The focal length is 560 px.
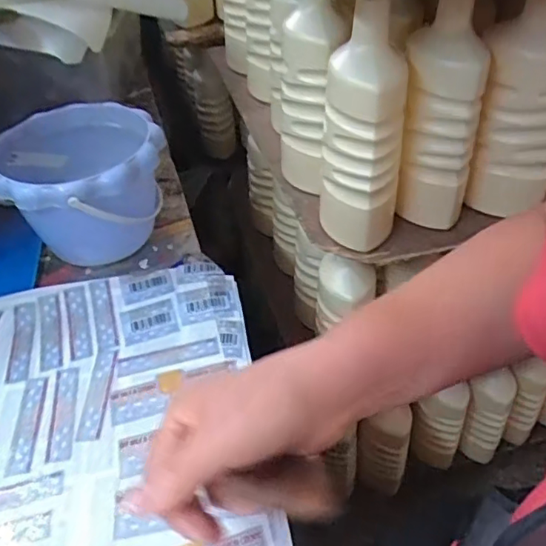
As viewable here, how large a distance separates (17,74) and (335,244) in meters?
0.45

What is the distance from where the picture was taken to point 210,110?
1.15 meters

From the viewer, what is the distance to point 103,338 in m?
0.49

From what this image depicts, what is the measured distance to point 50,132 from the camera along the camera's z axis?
565 millimetres

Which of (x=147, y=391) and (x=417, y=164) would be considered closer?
(x=147, y=391)

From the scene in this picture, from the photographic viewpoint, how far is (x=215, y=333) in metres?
0.48

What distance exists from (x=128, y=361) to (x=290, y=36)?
0.34m

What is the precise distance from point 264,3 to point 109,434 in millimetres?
543

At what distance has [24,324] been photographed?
1.654ft

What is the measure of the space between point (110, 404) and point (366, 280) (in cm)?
32.2

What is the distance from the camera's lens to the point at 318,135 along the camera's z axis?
0.57 m

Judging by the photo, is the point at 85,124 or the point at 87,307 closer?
the point at 87,307

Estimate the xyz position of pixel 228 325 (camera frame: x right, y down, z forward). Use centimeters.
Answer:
(-3.9, 4.6, 49.2)

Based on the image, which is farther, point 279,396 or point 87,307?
point 87,307

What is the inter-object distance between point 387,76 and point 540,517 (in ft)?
1.09

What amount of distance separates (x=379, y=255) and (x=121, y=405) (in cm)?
27.6

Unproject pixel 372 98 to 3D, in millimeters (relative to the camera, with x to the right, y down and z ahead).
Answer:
(79, -139, 439)

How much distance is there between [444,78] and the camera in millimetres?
457

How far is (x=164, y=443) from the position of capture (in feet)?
0.95

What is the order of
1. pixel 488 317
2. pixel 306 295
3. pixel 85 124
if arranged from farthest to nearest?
pixel 306 295, pixel 85 124, pixel 488 317

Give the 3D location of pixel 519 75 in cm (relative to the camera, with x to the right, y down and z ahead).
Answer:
(22.3, -17.8, 49.3)

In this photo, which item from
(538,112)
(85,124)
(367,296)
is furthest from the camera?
(367,296)

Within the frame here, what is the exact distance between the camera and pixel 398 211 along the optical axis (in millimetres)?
589
